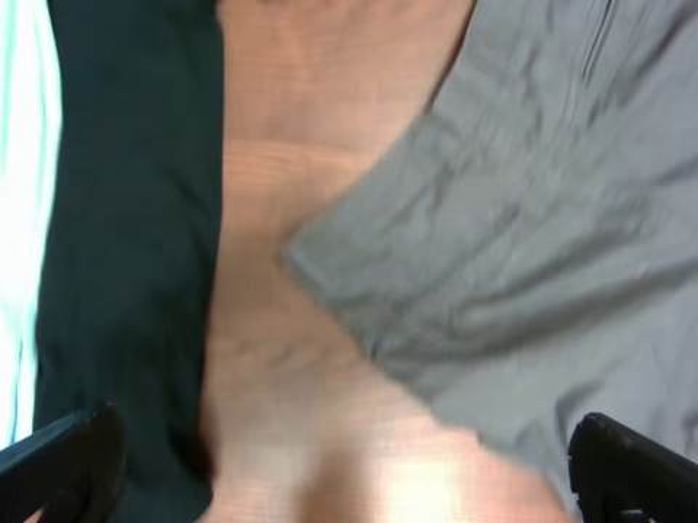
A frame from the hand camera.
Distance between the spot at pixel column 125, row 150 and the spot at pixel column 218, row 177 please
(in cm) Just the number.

7.1

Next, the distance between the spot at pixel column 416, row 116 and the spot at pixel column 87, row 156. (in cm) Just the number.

25.6

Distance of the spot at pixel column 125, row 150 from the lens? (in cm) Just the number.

36.0

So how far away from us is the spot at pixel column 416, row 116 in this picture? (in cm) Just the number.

37.6

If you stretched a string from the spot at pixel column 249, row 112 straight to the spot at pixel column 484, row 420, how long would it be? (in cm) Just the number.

31.9

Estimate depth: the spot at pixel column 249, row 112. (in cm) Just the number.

37.8

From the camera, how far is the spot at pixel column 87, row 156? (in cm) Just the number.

36.1

